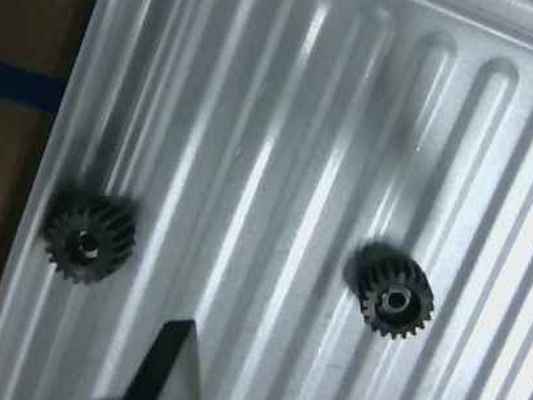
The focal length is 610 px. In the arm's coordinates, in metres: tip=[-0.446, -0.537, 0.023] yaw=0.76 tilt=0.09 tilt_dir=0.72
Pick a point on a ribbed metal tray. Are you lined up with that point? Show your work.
Ribbed metal tray: pixel (319, 72)
Spot straight below the gripper: (368, 307)
Gap right in the image ≈ -0.012 m
Gap up in the image ≈ 0.068 m
Image right, in the arm's axes = (cos(yaw), sin(yaw)) = (cos(0.76), sin(0.76)) = (0.725, 0.689)
Image up, in the arm's axes = (-sin(yaw), cos(yaw)) = (-0.689, 0.725)
Move = gap right × image right + gap up × image up = -0.012 × (0.725, 0.689) + 0.068 × (-0.689, 0.725) = (-0.056, 0.041) m
Target = tip + move = (-0.446, -0.537) + (-0.056, 0.041) = (-0.502, -0.496) m
Length of the move = √((-0.056)² + 0.041²) = 0.069 m
Lined up (within 0.02 m)? 0.069 ≥ 0.02, so no
